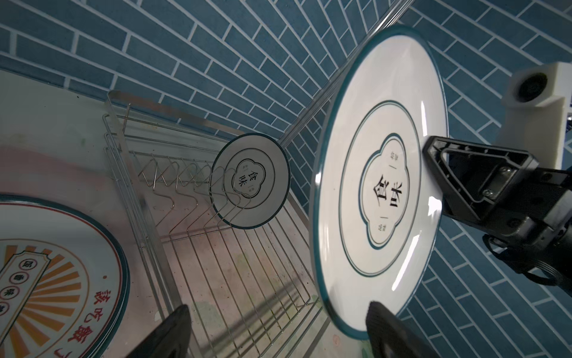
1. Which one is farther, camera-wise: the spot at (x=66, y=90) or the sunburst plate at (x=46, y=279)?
Looks like the spot at (x=66, y=90).
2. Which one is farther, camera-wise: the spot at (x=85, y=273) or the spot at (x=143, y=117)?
Looks like the spot at (x=143, y=117).
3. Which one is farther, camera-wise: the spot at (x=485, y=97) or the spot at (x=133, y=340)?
Looks like the spot at (x=485, y=97).
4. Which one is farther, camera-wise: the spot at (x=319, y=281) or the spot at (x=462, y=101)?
Looks like the spot at (x=462, y=101).
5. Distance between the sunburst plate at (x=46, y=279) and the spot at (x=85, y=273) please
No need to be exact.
About 28 mm apart.
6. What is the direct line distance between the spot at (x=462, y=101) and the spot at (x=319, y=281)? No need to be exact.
approx 719 mm
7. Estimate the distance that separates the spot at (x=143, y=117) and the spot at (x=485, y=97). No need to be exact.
~849 mm
